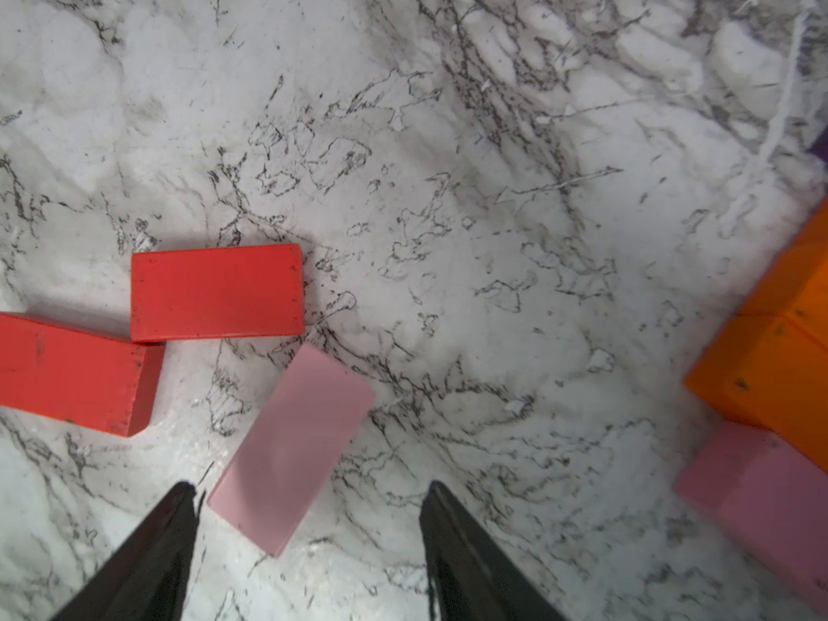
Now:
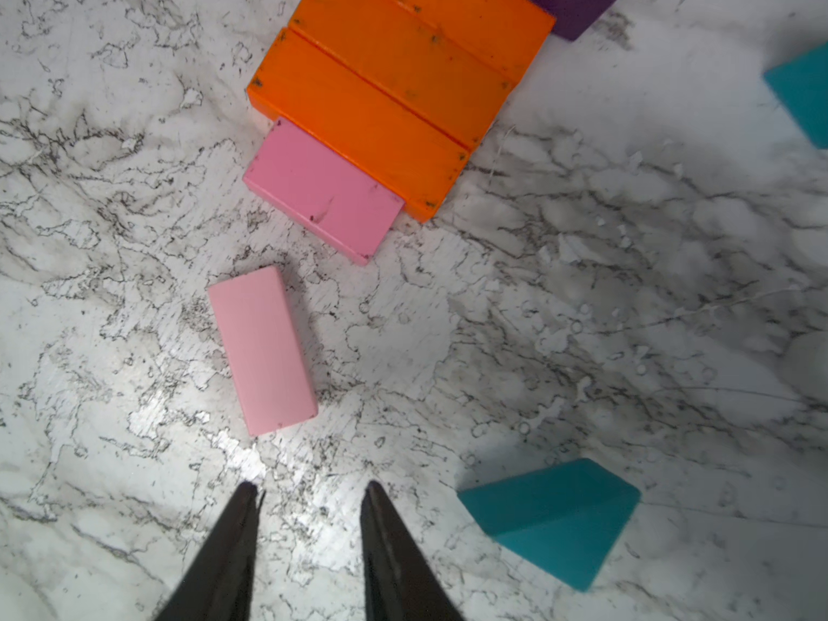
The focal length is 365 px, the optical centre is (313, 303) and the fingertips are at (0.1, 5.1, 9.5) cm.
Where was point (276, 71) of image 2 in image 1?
[771, 373]
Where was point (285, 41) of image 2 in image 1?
[783, 336]
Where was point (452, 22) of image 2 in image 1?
out of view
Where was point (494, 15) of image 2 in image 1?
out of view
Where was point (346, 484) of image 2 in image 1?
out of view
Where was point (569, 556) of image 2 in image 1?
out of view
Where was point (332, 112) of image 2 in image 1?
out of view
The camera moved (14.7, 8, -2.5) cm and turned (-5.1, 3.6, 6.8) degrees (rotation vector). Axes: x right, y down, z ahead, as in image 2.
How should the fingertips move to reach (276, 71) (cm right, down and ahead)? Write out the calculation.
In image 1: (771, 373)
Lens distortion: small
Corrected for the turn = (771, 373) rotated by (5.1, -3.6, -6.8) degrees = (716, 287)
Shift in x = 716 - 276 = 440 px
Pixels from centre = 716 - 313 = 403 px
Depth = (focal length * move right - pixels from centre * move ahead) / shift = (365 * 14.7 - 403 * (-2.5)) / 440 = (5365.5 - (-1007.5)) / 440 = 6373 / 440 = 14.5 cm
Right of the camera ≈ -1.5 cm
Down from the camera ≈ -8.6 cm
From the fingertips = (right, down, depth) - fingertips = (-1.5, -8.6, 14.5) - (0.1, 5.1, 9.5) = (-1.6, -13.7, 5.0) cm
Would the fingertips close on that exact spot? no
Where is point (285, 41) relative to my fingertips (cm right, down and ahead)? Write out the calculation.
In image 1: (783, 336)
Lens distortion: small
Corrected for the turn = (783, 336) rotated by (5.1, -3.6, -6.8) degrees = (726, 252)
Shift in x = 726 - 285 = 441 px
Pixels from centre = 726 - 313 = 413 px
Depth = (focal length * move right - pixels from centre * move ahead) / shift = (365 * 14.7 - 413 * (-2.5)) / 441 = (5365.5 - (-1032.5)) / 441 = 6398 / 441 = 14.5 cm
Right of the camera ≈ -1.1 cm
Down from the camera ≈ -9.7 cm
From the fingertips = (right, down, depth) - fingertips = (-1.1, -9.7, 14.5) - (0.1, 5.1, 9.5) = (-1.2, -14.8, 5.0) cm
Would the fingertips close on that exact spot? no
